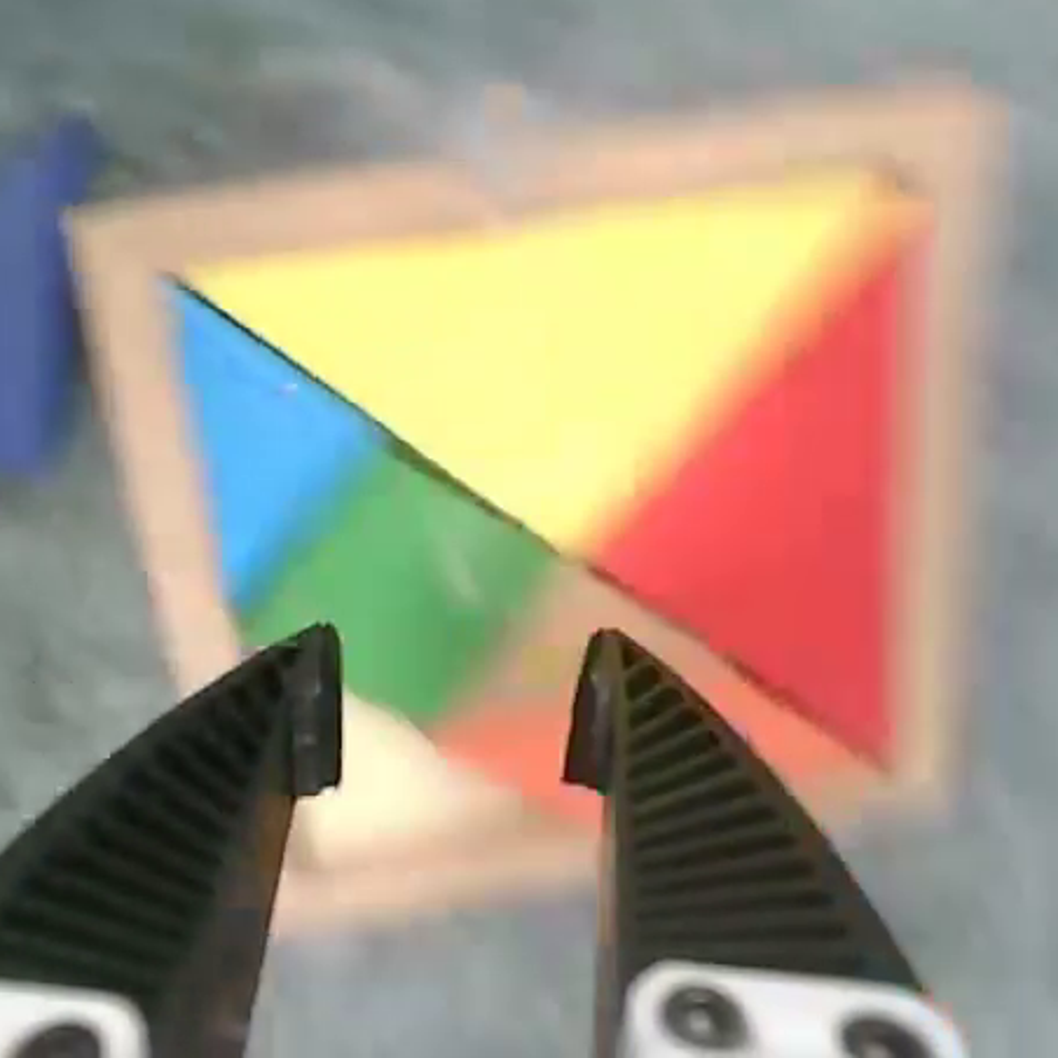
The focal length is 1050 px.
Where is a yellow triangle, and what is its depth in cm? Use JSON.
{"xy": [553, 354], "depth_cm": 14.6}
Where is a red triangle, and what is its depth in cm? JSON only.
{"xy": [761, 548], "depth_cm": 16.0}
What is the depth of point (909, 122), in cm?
14.1
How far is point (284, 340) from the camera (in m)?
0.142
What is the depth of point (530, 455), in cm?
15.1
